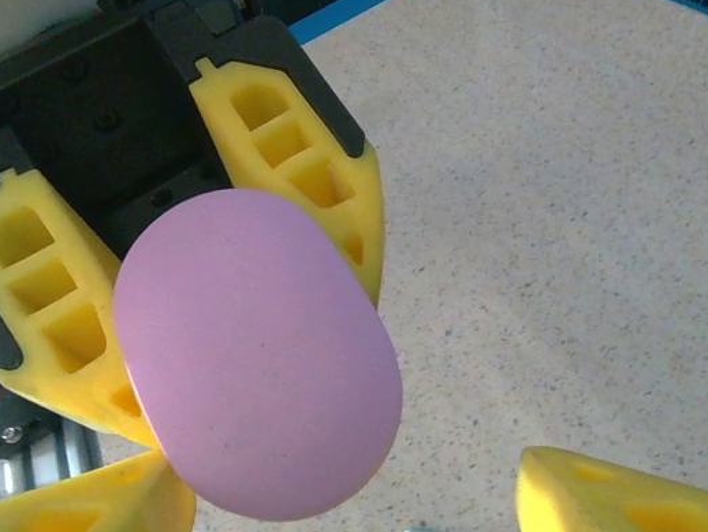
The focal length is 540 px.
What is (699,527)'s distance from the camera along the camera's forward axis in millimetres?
68

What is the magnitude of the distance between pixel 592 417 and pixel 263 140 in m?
0.320

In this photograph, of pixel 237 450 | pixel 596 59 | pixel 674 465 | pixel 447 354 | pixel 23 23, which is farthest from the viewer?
pixel 596 59

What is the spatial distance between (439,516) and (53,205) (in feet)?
1.010

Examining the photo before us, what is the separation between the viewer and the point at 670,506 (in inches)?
2.73

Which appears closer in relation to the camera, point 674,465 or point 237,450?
point 237,450

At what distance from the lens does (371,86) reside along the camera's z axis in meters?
0.610

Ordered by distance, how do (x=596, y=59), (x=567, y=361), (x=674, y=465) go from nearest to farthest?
1. (x=674, y=465)
2. (x=567, y=361)
3. (x=596, y=59)

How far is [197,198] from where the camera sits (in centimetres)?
9.8

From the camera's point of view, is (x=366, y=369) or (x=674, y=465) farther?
(x=674, y=465)

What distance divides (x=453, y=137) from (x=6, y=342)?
48.5 cm

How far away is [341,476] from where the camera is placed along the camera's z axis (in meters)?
0.080

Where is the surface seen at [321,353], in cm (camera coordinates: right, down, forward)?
(-0.5, 1.4, 8.4)

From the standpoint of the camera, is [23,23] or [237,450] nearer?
[237,450]

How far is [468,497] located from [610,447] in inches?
3.73

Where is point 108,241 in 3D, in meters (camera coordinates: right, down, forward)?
(-0.067, -0.007, 0.146)

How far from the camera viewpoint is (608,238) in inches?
16.66

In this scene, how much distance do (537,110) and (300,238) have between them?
1.622ft

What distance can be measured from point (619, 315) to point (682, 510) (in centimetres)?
34.8

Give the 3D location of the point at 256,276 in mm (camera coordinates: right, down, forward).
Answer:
(-16, 2, 89)

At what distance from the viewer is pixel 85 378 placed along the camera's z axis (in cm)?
9.4

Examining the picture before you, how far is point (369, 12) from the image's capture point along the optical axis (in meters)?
0.703

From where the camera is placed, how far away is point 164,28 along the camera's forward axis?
4.57 inches
